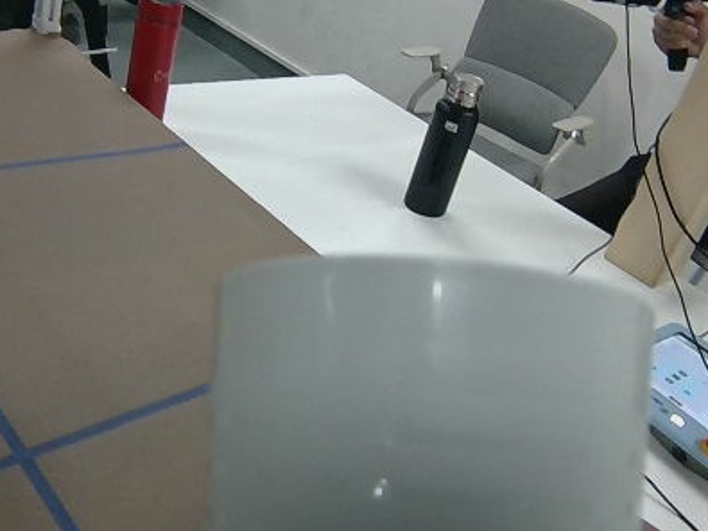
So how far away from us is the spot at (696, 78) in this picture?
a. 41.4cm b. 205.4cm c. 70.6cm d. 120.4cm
d.
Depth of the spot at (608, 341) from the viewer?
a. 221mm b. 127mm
b.
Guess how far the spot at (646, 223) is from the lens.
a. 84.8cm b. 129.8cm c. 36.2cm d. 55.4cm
b.
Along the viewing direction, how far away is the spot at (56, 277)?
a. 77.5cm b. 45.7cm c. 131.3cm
a.
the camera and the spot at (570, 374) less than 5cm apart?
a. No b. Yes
a.
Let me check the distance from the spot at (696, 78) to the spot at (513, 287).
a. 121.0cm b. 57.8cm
a.
